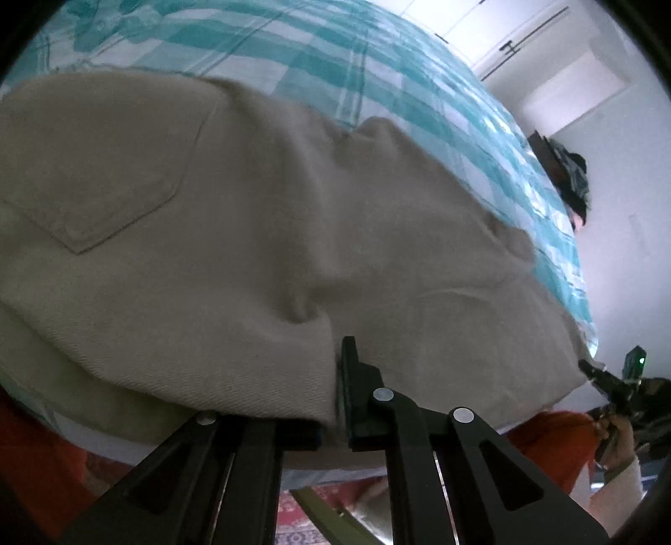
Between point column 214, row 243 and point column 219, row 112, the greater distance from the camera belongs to point column 219, row 112.
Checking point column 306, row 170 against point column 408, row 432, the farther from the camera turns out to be point column 306, row 170.
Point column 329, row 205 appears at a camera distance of 16.4 cm.
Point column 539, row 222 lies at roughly 46.3 cm from the camera.
